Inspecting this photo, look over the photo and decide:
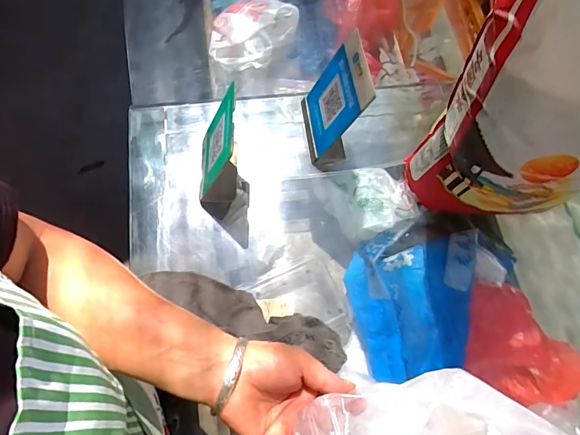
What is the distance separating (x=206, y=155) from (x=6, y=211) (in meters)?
0.361

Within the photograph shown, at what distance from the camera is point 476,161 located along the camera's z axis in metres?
0.515

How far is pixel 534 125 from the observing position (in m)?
0.435

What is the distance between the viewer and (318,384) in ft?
1.123

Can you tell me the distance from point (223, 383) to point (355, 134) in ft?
1.963

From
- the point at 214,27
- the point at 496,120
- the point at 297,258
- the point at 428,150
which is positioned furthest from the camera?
the point at 214,27

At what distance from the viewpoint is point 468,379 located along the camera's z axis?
387 millimetres

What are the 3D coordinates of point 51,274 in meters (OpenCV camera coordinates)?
(-0.192, 0.046, 0.336)

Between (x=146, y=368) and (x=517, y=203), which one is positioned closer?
(x=146, y=368)

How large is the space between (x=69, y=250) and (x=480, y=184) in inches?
18.74

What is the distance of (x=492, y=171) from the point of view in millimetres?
508

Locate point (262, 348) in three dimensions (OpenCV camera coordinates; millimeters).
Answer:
(-22, 107, 342)

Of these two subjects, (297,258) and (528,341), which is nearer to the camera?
(528,341)

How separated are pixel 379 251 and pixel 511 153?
25.5 cm

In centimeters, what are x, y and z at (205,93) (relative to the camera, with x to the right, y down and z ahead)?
(-15.4, -22.6, 76.4)

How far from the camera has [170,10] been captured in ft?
2.764

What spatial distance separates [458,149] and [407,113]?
0.901ft

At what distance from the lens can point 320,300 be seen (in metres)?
0.744

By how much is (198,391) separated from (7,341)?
149 mm

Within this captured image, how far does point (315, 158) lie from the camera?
26.40 inches

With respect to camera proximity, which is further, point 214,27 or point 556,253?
point 556,253

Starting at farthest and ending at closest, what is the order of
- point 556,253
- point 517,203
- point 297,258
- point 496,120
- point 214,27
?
point 556,253 → point 214,27 → point 297,258 → point 517,203 → point 496,120

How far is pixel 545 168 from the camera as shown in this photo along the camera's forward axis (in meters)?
0.472
